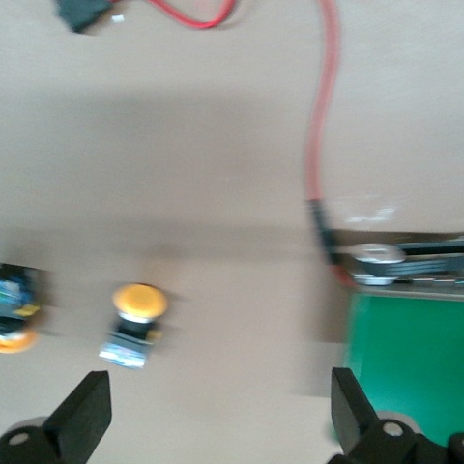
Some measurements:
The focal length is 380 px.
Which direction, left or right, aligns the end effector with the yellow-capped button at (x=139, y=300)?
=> left
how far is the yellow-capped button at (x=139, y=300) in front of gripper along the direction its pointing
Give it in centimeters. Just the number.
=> 16.4
